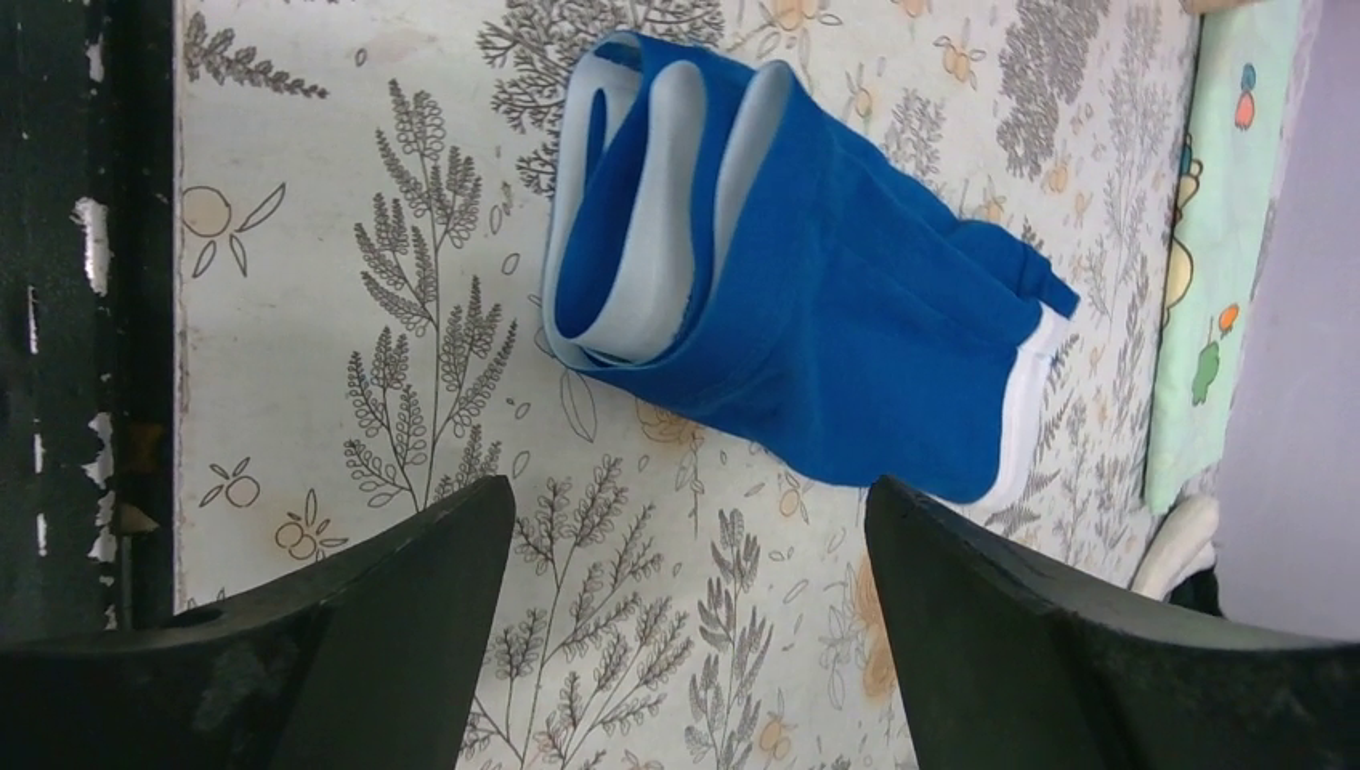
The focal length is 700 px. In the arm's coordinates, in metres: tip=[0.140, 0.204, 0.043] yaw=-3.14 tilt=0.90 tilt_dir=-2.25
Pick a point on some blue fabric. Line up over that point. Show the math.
Blue fabric: pixel (842, 353)
Going straight down, the gripper lands at: (591, 438)
Error right in the image: about 0.074 m
Error up in the image: about 0.017 m
Image right, in the arm's axes = (cos(yaw), sin(yaw)) = (cos(-3.14), sin(-3.14)) = (-1.000, -0.002)
Image up, in the arm's axes = (-sin(yaw), cos(yaw)) = (0.002, -1.000)
Move = error right * image right + error up * image up = 0.074 * (-1.000, -0.002) + 0.017 * (0.002, -1.000) = (-0.074, -0.017) m
New position = tip + move = (0.140, 0.204) + (-0.074, -0.017) = (0.066, 0.187) m
Length of the move = sqrt((-0.074)^2 + (-0.017)^2) = 0.076 m
Lined up before moving (within 0.02 m)? 0.076 >= 0.02, so no
